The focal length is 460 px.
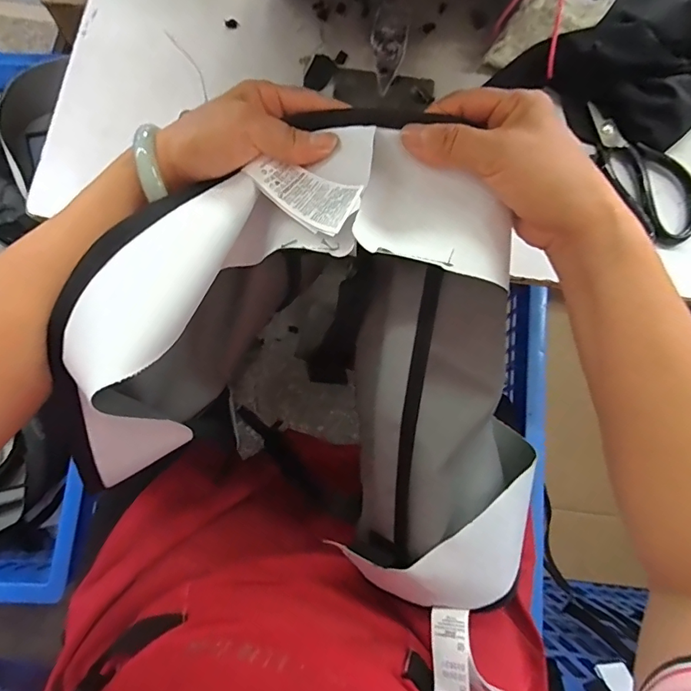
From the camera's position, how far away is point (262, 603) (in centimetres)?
39.4

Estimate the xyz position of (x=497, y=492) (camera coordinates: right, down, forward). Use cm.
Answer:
(13.0, 12.7, 39.8)

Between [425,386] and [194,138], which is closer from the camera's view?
[194,138]

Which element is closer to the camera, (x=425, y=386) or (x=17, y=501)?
(x=425, y=386)

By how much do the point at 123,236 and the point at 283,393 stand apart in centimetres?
81.5

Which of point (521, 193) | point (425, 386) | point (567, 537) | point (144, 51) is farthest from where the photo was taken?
point (567, 537)

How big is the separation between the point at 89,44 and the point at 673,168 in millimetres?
564

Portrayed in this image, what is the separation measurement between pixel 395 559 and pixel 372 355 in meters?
0.16

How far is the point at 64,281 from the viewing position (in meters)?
0.26

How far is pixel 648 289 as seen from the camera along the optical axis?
0.25 metres

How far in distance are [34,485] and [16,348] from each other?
540 millimetres

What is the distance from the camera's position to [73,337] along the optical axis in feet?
0.88

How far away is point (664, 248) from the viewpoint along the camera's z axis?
41.7 cm

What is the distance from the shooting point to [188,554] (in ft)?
1.42

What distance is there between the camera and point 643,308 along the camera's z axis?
0.832 feet

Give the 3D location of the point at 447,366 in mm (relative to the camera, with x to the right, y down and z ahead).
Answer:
(69, 14, 315)

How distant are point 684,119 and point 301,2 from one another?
14.71 inches

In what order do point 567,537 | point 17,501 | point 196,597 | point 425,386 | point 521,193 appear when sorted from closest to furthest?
point 521,193, point 425,386, point 196,597, point 17,501, point 567,537

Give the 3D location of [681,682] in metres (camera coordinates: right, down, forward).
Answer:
(0.158, 0.159, 0.220)

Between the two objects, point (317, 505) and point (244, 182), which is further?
point (317, 505)

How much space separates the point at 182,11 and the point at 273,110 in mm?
276

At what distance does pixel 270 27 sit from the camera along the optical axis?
452 mm

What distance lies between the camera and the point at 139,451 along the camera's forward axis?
337 mm
